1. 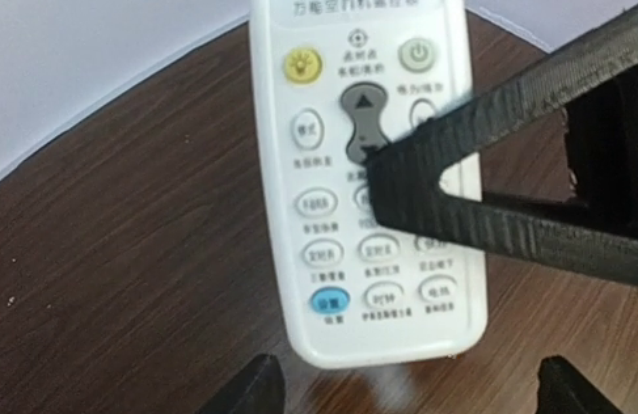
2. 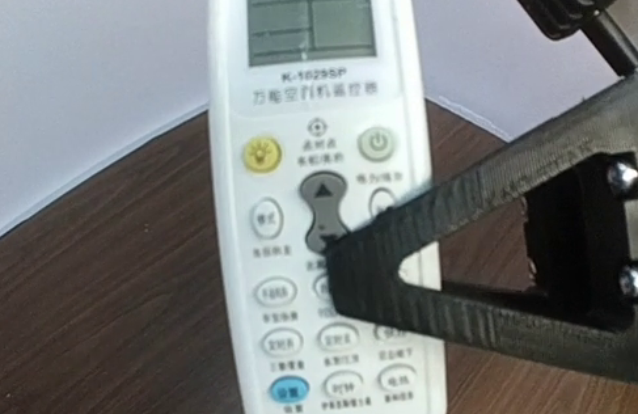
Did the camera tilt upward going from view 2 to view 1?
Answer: no
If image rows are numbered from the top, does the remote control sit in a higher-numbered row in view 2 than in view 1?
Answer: yes
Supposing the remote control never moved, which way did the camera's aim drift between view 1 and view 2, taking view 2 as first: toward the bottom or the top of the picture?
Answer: the bottom
